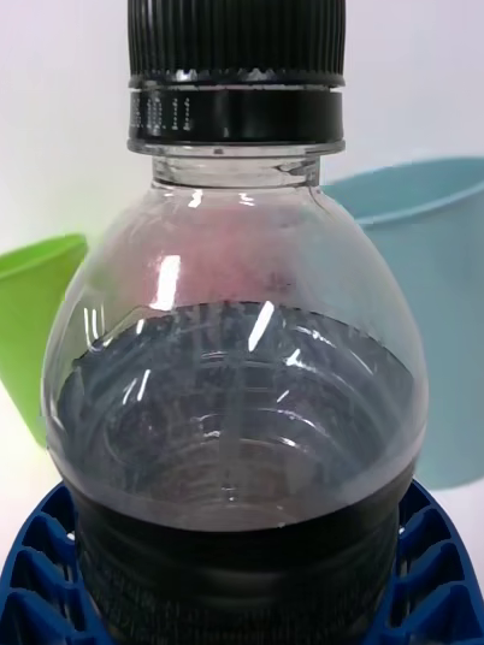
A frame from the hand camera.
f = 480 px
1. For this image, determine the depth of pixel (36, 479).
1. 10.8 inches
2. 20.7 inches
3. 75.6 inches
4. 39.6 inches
2. 20.7 inches
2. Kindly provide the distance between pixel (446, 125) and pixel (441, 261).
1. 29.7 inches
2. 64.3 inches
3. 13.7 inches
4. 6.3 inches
4. 6.3 inches
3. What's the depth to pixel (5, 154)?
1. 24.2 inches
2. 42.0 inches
1. 24.2 inches
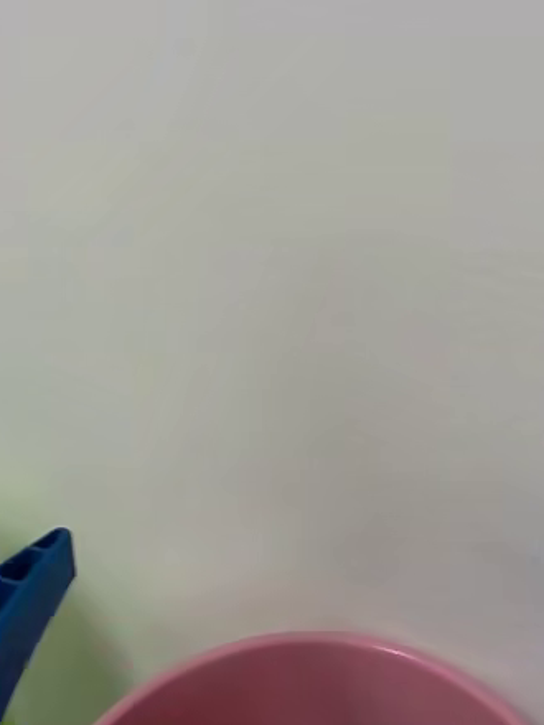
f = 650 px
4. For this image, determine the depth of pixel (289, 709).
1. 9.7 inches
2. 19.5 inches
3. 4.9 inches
1. 9.7 inches
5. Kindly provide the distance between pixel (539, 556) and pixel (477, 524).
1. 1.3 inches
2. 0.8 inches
2. 0.8 inches
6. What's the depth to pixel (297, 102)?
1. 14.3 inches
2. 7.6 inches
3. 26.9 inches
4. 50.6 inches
2. 7.6 inches
